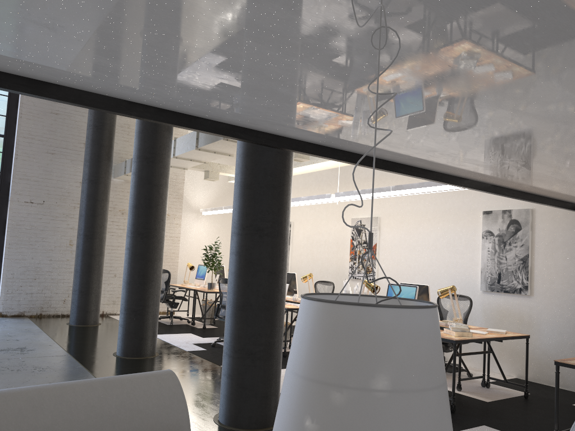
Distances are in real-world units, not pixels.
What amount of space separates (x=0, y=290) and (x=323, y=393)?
34.1 ft

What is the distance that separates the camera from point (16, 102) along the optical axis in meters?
10.2

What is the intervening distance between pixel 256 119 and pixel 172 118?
516mm

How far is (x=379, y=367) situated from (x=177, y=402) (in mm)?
1844

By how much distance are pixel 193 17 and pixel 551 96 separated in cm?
173

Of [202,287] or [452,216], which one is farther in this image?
[202,287]

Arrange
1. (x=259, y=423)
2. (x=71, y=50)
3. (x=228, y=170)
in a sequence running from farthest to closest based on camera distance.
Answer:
(x=228, y=170), (x=259, y=423), (x=71, y=50)

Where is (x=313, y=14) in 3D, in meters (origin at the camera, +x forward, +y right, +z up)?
(1.75, 0.09, 0.73)

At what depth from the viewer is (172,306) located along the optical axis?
1020 cm

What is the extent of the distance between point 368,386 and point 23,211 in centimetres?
1051

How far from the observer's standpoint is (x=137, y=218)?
6.82 m

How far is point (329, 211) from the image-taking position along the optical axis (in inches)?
413

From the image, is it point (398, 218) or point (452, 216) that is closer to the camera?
point (452, 216)

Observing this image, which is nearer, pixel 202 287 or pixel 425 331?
pixel 425 331

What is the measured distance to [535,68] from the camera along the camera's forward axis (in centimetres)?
209

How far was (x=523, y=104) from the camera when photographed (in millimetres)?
2547

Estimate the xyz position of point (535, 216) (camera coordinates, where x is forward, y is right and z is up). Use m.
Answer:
(6.82, 3.39, 0.09)

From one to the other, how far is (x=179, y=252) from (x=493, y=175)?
869 centimetres

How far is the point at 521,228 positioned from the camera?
22.7 ft

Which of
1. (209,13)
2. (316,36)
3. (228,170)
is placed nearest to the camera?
(209,13)

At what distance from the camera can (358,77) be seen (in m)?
2.31

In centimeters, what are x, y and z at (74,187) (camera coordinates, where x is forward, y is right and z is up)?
(1055, -450, 75)

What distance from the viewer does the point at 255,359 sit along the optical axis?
419 cm
